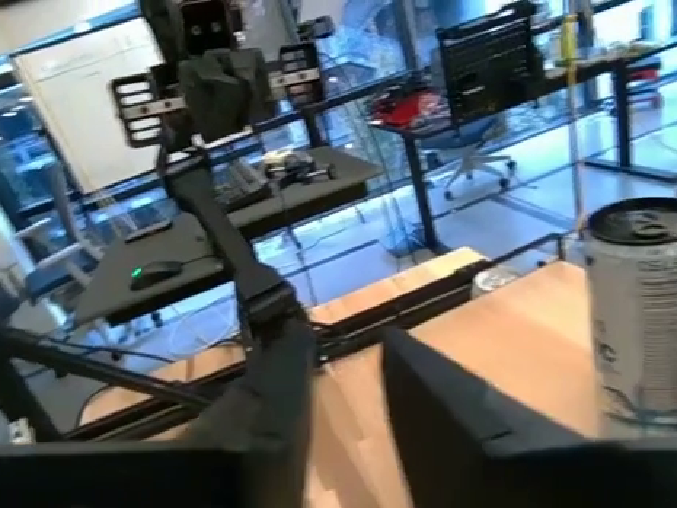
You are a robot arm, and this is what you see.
Prompt: Operator question: is the white can seen at (x=651, y=233) on the right of the gripper?
Response: Yes.

Prompt: How far ahead of the fingertips is the white can seen at (x=651, y=233), measured along the gripper's pointing direction? Give it in cm. No need to be exact. Digits only.
Response: 13

